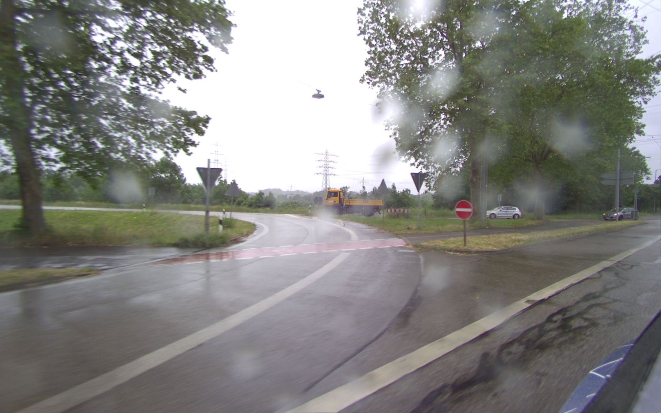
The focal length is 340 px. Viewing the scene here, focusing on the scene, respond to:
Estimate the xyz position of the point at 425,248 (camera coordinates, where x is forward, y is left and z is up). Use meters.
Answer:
(10.90, -3.16, -1.42)

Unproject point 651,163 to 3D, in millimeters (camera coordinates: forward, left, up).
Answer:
(54999, -52398, 6002)

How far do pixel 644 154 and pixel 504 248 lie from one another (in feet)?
181

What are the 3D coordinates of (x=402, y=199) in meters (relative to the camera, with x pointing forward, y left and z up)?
(49.29, -10.99, 0.46)

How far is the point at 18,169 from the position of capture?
37.6ft

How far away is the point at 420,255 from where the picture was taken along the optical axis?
11.1m

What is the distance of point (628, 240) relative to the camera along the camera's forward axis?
1462 cm

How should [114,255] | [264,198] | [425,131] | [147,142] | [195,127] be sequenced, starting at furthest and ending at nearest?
[264,198], [425,131], [147,142], [195,127], [114,255]

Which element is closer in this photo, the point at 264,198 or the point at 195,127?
the point at 195,127

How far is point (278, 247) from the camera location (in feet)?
40.2

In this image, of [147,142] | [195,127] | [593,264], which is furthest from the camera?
[147,142]

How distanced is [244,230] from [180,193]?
45409 millimetres

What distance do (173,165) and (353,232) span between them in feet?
155

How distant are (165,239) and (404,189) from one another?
134ft

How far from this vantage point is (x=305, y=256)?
32.6ft

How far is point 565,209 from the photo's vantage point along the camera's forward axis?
5070cm

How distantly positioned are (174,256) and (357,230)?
10.2 metres

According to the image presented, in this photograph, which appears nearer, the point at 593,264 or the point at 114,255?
the point at 593,264

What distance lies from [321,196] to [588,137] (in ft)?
73.3

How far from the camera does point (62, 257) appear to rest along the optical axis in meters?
9.62

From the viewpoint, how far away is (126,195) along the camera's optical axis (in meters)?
63.3

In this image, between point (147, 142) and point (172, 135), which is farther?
point (147, 142)

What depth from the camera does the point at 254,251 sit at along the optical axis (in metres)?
11.2
